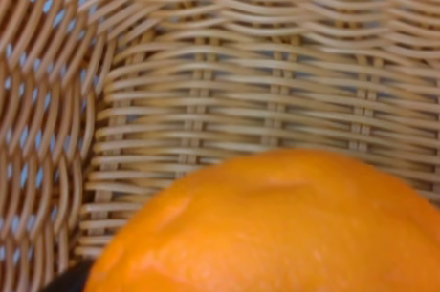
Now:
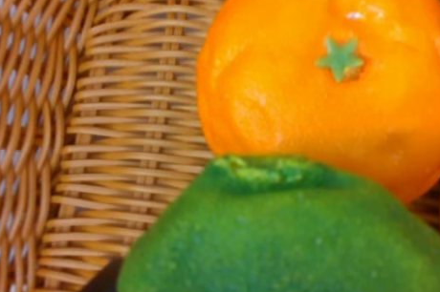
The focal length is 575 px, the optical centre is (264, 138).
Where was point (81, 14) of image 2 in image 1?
[99, 54]
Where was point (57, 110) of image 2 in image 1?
[75, 164]
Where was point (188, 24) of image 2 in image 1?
[219, 67]
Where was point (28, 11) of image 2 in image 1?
[40, 58]
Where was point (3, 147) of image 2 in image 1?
[17, 214]
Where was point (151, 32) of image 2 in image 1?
[177, 76]
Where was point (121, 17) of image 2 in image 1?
[144, 58]
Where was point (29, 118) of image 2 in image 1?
[44, 177]
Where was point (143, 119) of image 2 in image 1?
[170, 172]
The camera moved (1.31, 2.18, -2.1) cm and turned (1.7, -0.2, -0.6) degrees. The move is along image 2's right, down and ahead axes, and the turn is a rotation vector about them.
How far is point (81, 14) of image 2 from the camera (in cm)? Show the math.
Match in image 1: (99, 54)
Lens distortion: small
Without the rotation = (99, 54) rotated by (-1.7, 0.2, 0.6) degrees = (103, 70)
Disparity in y = 70 - 14 = 56 px
Pixels from centre = 70 - 138 = -68 px
Depth = (focal length × move down - pixels from centre × move ahead) / disparity = (575 × 2.18 - (-68) × (-2.1)) / 56 = (1253.5 - 142.8) / 56 = 1110.7 / 56 = 19.8 cm
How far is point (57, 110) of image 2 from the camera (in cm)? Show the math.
Match in image 1: (75, 164)
Lens distortion: small
Without the rotation = (75, 164) rotated by (-1.7, 0.2, 0.6) degrees = (77, 179)
Disparity in y = 179 - 110 = 69 px
Pixels from centre = 179 - 138 = 41 px
Depth = (focal length × move down - pixels from centre × move ahead) / disparity = (575 × 2.18 - 41 × (-2.1)) / 69 = (1253.5 - (-86.1)) / 69 = 1339.6 / 69 = 19.4 cm
